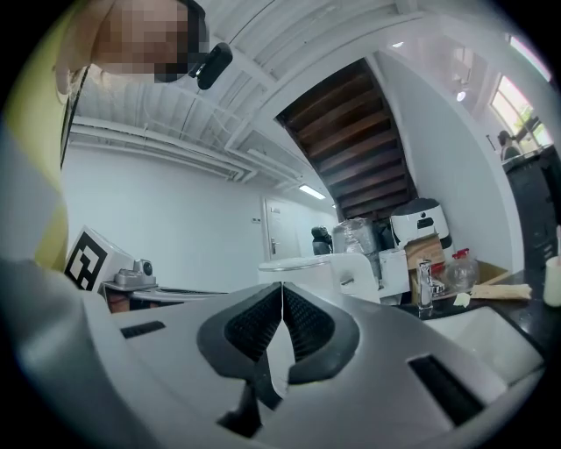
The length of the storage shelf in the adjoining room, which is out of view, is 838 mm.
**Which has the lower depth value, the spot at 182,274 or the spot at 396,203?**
The spot at 182,274.

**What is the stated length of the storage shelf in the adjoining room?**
The stated length of the storage shelf is 838 mm.

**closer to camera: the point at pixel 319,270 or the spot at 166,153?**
The point at pixel 319,270.

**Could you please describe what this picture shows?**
A wide-angle view from a gripper with black, ribbed fingers shows a white-walled room with a person in yellow at the left, a rounded white object ahead, a cluttered dark counter with a sink at the right, and the underside of a dark staircase above.

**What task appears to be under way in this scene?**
Possibly reaching for the rounded white object.

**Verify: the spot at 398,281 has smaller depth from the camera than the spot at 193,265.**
Yes.

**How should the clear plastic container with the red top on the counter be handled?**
Gently, without squeezing it hard.

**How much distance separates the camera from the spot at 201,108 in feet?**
Around 4.1 feet.

